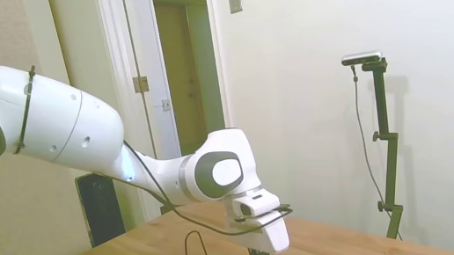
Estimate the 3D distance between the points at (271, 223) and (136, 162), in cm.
27.2
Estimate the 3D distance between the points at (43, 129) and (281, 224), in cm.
41.8
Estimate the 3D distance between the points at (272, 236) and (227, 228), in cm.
18.6
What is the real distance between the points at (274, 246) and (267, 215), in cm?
5.8
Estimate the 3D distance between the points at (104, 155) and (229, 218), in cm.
36.0
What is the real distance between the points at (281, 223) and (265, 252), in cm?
9.4
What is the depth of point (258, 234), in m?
0.683
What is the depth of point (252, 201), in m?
0.667
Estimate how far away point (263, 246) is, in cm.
67.7
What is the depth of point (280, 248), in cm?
64.8
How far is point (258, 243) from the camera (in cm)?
69.2
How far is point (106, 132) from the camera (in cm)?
48.0
